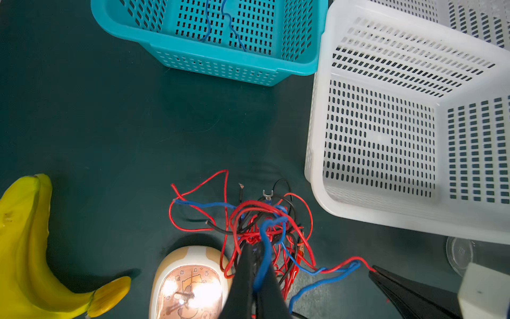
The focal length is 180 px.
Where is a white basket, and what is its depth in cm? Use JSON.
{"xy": [411, 83], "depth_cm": 33.1}
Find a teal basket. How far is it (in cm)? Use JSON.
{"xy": [279, 29], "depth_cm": 33.2}
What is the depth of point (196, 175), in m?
0.274
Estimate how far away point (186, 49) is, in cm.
19.3
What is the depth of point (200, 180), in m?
0.274
